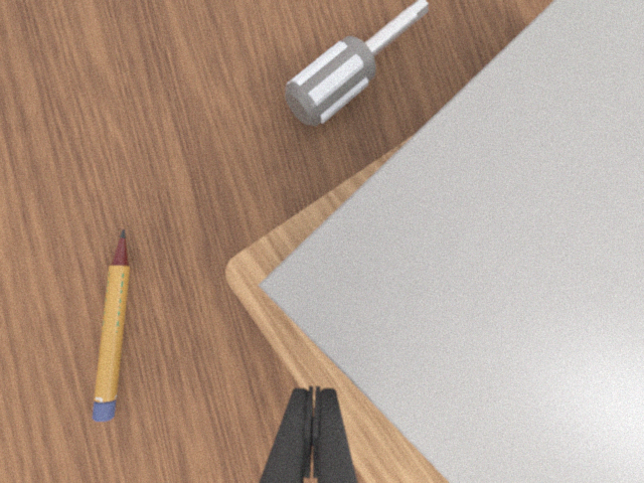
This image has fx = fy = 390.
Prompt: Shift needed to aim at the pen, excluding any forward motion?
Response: 9.9 centimeters to the left, then 1.4 centimeters up

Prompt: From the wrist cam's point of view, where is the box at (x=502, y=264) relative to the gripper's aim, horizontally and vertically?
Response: 7.2 centimeters to the right, then 5.8 centimeters up

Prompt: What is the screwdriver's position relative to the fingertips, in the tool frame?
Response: 1.3 centimeters to the right, then 14.1 centimeters up, then 6.9 centimeters forward

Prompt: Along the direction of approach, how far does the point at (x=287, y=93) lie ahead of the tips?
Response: 7.1 centimeters

